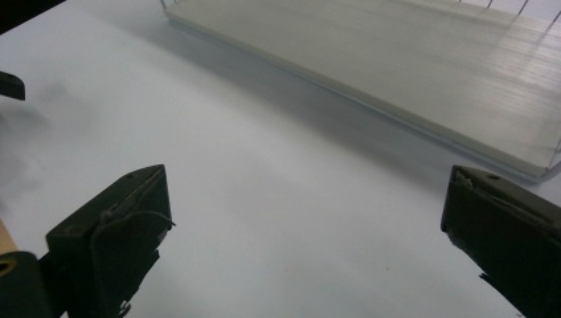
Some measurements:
Kindly provide the distance between pixel <156, 122> and pixel <363, 81>. Answer in centimeters. Answer: 18.2 cm.
What's the depth of pixel <156, 122> in this frame? Answer in centimeters. Answer: 25.9 cm.
Guess how far pixel <24, 76> is from the lens. Answer in centimeters. Answer: 32.5 cm.
Which object, pixel <139, 157> or pixel <390, 232>, has more distance to the camera? Answer: Pixel <139, 157>.
What's the as-the-crow-flies distance from pixel <139, 157> to pixel <256, 65>? Answer in centimeters. Answer: 13.7 cm.
Find the distance between pixel <256, 65> and the camera. Answer in centimeters. Answer: 28.3 cm.
Depth to pixel <363, 81>, please. Answer in centimeters. Answer: 23.0 cm.
